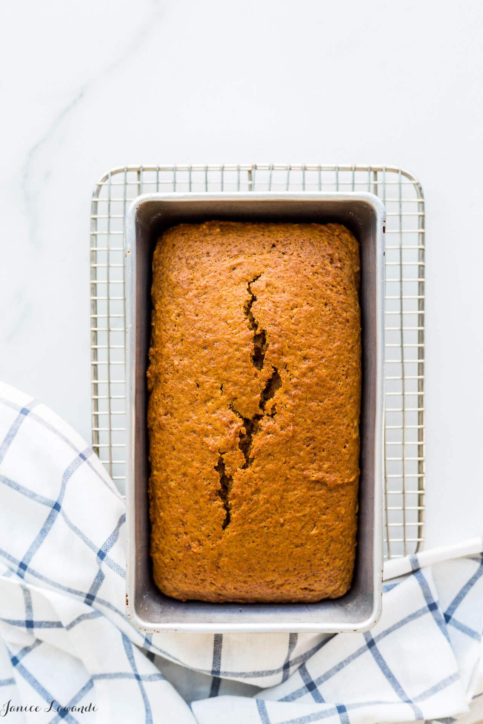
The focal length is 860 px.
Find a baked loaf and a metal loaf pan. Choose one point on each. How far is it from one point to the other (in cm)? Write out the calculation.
Baked loaf: pixel (255, 412), depth ≈ 45.5 cm
Metal loaf pan: pixel (371, 413), depth ≈ 45.8 cm
Difference in the image plane ≈ 6.2 cm
Depth difference = 45.8 - 45.5 = 0.3 cm
Straight-line distance = √(difference in the image plane² + depth difference²) = √(6.2² + 0.3²) = 6.2 cm
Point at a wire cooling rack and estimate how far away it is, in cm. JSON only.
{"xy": [397, 308], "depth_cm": 53.3}
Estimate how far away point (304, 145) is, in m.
0.540
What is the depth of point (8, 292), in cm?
54.9
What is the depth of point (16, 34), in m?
0.546
